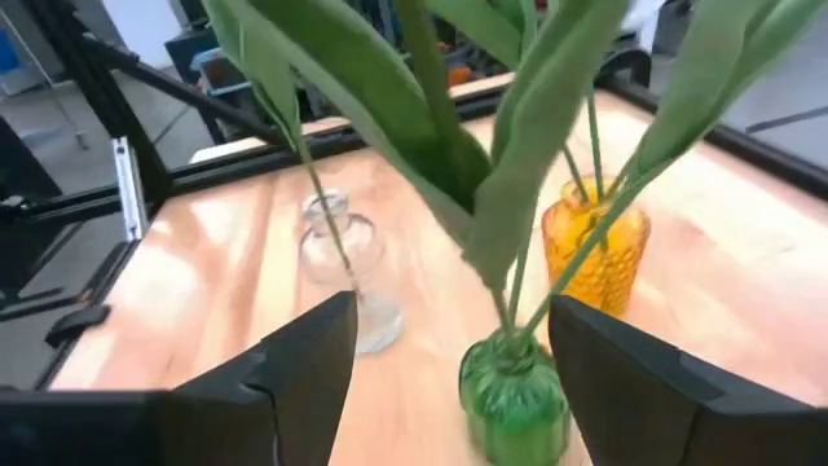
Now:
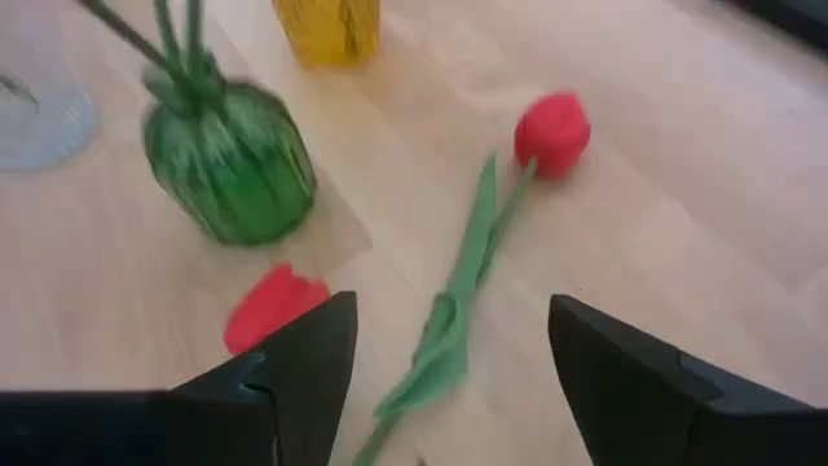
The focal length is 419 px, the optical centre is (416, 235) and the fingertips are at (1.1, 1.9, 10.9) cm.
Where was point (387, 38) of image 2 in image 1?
[635, 300]
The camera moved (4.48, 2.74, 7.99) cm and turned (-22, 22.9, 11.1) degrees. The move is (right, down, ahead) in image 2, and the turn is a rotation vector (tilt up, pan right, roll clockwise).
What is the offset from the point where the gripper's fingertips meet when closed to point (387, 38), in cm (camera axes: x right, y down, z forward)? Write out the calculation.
In image 1: (635, 300)
Lens distortion: small
With the camera's turn undone = (635, 300) rotated by (22, -22.9, -11.1) degrees = (445, 113)
Parallax in y = 113 - 38 = 75 px
Pixels from centre = 113 - 235 = -122 px
Depth = (focal length * move down - pixels from centre * move ahead) / parallax = (419 * 2.74 - (-122) * 7.99) / 75 = (1148.06 - (-974.78)) / 75 = 2122.84 / 75 = 28.3 cm
Right of the camera = (x - centre x) * depth / focal length = (387 - 416) * 28.3 / 419 = -2.0 cm
Down from the camera = (y - centre y) * depth / focal length = (38 - 235) * 28.3 / 419 = -13.3 cm
Offset = (right, down, depth) - fingertips = (-2.0, -13.3, 28.3) - (1.1, 1.9, 10.9) = (-3.1, -15.2, 17.4) cm
Is that point where the fingertips would close? no
